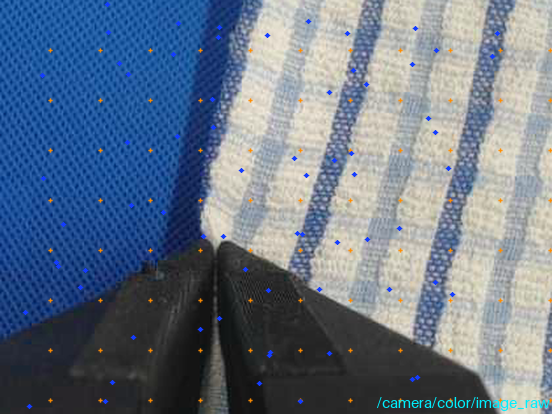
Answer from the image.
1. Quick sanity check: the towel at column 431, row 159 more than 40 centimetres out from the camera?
nope
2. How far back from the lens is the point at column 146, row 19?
About 18.0 centimetres from the camera.
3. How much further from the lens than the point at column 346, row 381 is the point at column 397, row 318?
Something like 8.7 centimetres.
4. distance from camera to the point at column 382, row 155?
That's 18.1 centimetres.
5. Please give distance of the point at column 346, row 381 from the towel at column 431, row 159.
10.2 centimetres
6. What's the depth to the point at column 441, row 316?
That's 17.7 centimetres.
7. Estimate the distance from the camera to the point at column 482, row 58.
Approximately 18.8 centimetres.
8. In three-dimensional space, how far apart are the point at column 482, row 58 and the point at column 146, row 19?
They're about 7.4 centimetres apart.
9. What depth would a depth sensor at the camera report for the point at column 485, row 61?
I'd estimate 18.8 centimetres.
